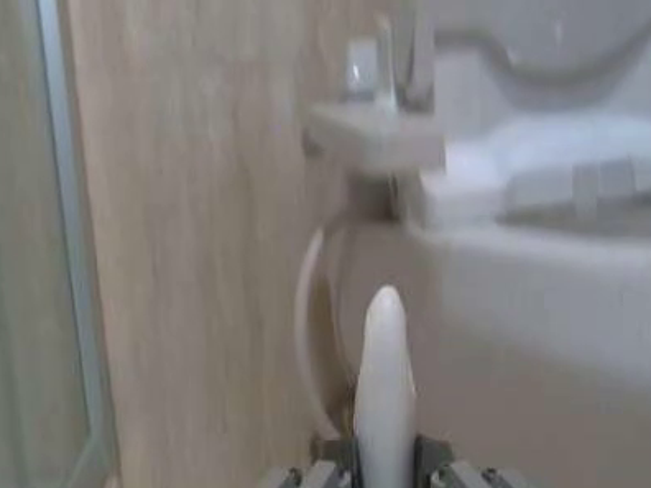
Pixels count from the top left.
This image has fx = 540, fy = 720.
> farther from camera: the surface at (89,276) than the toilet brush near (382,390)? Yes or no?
Yes.
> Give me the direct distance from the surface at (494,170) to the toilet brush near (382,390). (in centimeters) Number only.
38.5
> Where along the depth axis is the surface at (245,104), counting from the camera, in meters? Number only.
0.825
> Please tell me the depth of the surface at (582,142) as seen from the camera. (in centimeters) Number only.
55.7
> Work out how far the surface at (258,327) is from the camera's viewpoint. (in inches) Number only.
32.6
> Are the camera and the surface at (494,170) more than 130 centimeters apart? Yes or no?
No.
